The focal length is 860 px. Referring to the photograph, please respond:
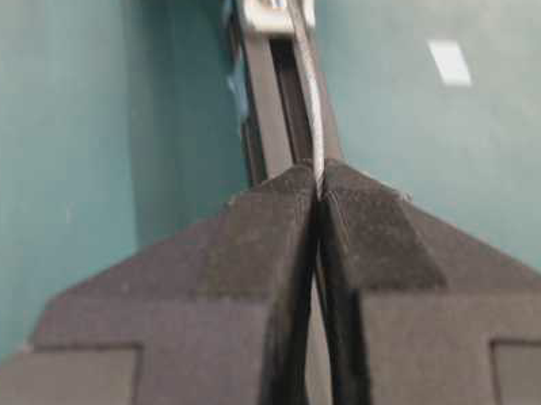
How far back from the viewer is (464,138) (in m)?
0.270

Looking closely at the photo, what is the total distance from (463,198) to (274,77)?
0.072 m

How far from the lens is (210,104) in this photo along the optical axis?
25.8 centimetres

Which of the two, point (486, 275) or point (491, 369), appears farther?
point (486, 275)

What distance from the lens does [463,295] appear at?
0.092m

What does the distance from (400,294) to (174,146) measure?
0.532 ft

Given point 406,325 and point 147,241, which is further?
point 147,241

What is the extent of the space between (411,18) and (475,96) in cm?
3.8

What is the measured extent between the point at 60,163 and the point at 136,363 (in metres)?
0.167

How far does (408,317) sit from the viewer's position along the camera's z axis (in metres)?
0.088

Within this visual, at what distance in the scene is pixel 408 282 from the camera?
0.098 meters

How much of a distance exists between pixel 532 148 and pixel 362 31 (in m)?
0.068

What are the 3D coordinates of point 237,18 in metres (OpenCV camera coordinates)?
(-0.009, -0.051, 0.238)

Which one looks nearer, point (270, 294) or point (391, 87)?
point (270, 294)

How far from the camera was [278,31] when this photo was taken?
23.1 centimetres

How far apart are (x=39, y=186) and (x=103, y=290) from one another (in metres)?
0.145

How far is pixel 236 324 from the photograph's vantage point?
0.283 ft

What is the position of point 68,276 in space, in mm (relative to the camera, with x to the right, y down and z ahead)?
(-51, 19, 219)

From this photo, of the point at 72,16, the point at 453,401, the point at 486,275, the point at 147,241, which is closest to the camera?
the point at 453,401

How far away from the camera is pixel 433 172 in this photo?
0.852ft

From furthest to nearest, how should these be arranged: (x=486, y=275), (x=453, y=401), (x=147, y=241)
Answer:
(x=147, y=241), (x=486, y=275), (x=453, y=401)

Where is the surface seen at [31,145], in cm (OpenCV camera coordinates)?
(-6.6, -1.6, 23.9)

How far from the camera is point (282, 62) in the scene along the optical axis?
0.230m
